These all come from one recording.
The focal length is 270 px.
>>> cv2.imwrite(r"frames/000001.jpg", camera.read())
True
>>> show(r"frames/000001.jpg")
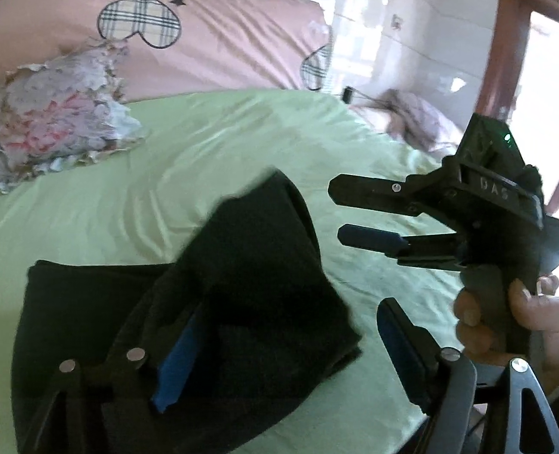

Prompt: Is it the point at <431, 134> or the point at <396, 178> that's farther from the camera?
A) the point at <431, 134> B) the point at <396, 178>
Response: A)

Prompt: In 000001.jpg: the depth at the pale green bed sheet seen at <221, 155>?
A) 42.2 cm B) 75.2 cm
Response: A)

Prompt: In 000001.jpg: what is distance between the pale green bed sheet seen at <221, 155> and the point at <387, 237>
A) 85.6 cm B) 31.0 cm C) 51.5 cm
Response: B)

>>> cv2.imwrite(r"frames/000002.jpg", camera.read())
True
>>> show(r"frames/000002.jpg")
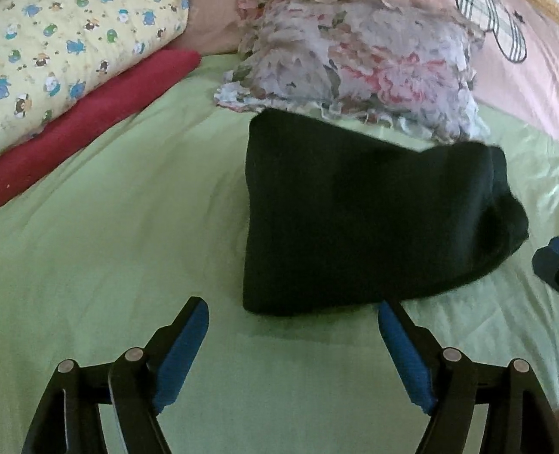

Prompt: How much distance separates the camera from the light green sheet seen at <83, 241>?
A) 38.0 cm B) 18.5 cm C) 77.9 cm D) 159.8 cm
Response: B)

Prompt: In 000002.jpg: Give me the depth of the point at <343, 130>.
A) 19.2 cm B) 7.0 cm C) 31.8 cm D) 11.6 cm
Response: A)

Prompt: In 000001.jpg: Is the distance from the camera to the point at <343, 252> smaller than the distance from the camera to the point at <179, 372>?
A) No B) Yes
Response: A)

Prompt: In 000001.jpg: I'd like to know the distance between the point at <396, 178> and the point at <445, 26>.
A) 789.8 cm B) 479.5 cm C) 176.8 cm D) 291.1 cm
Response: C)

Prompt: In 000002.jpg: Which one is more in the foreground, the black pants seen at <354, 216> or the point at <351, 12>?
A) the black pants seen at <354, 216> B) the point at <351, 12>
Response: A)

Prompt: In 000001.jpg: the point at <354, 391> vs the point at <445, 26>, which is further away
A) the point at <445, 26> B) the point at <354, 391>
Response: A)

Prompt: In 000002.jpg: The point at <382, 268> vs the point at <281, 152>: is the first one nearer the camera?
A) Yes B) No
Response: A)

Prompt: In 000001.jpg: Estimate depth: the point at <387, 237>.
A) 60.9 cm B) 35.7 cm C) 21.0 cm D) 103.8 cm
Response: C)

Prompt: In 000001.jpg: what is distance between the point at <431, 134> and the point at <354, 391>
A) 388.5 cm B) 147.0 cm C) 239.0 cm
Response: B)

